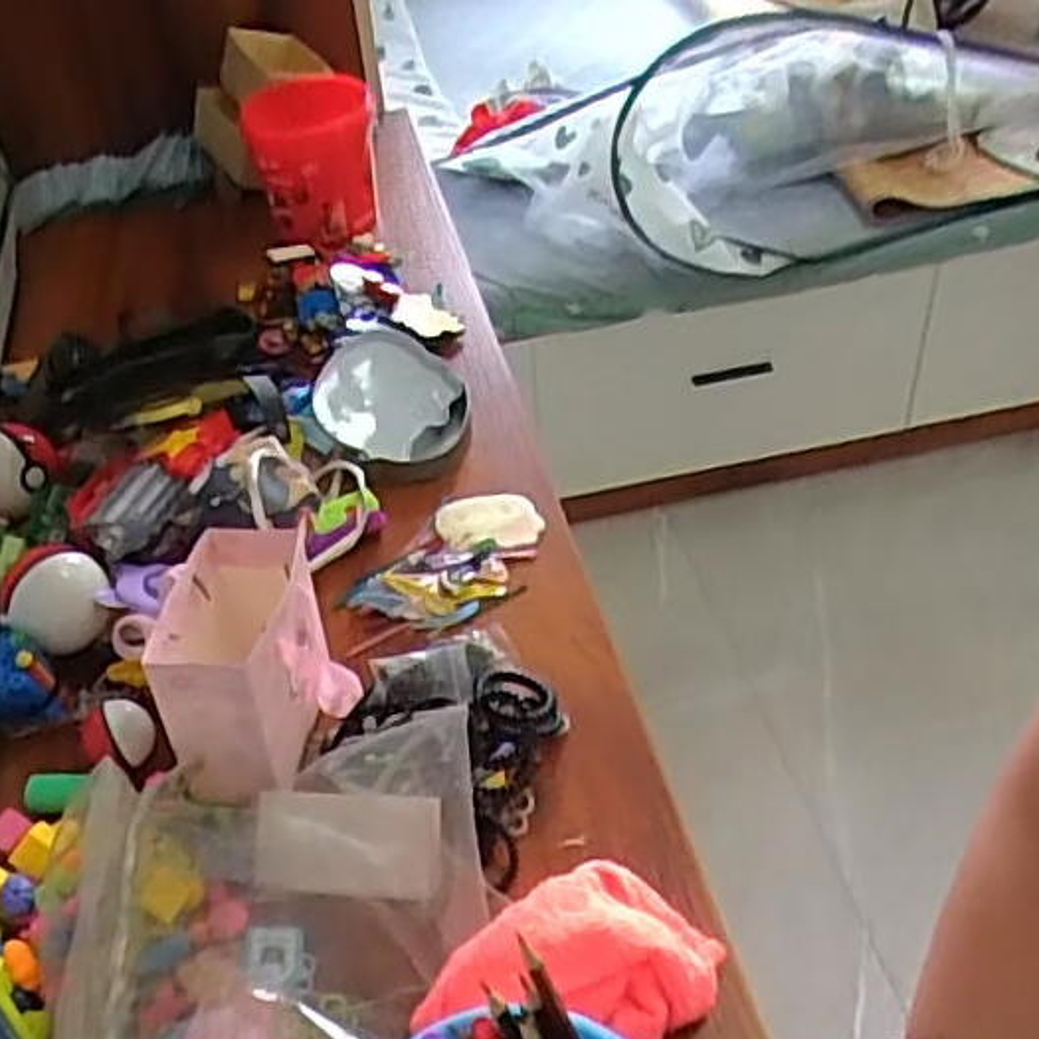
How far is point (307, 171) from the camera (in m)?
1.123
